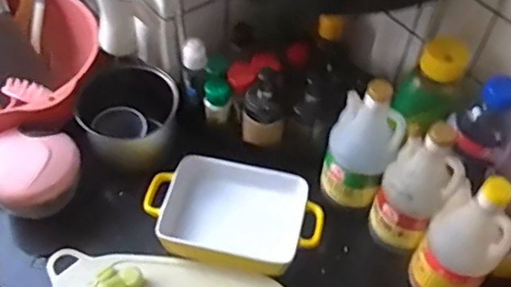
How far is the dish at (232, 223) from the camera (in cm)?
80.5
